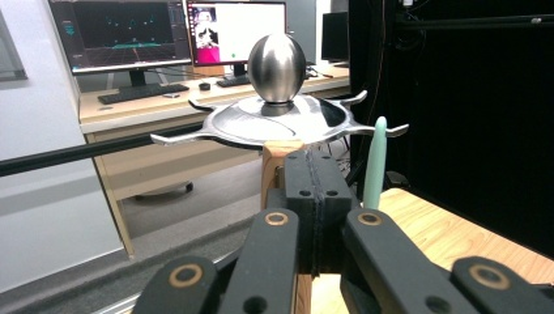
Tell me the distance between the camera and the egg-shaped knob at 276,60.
0.15 m
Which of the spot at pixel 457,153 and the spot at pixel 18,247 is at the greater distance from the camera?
the spot at pixel 457,153
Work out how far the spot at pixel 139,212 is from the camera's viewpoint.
1.76 m
